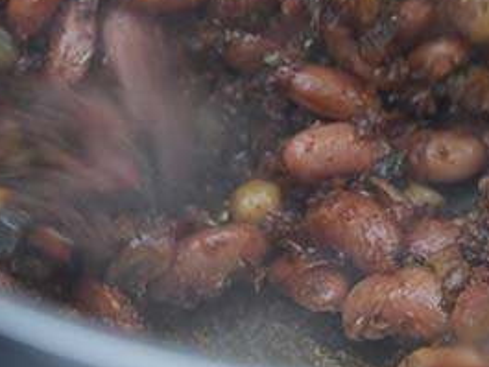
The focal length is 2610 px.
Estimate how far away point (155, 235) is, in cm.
39.7
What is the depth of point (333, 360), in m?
0.399
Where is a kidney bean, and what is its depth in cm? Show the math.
Pixel: (209, 264)
Endpoints: (152, 297), (262, 231)
Size in the image = sqrt((262 - 152)^2 + (297 - 231)^2) = 128 px
Physical size: about 2.0 cm
Depth = focal length * physical size / size in the image = 2610 * 2.0 / 128 = 40.8 cm
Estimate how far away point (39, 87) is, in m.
0.402
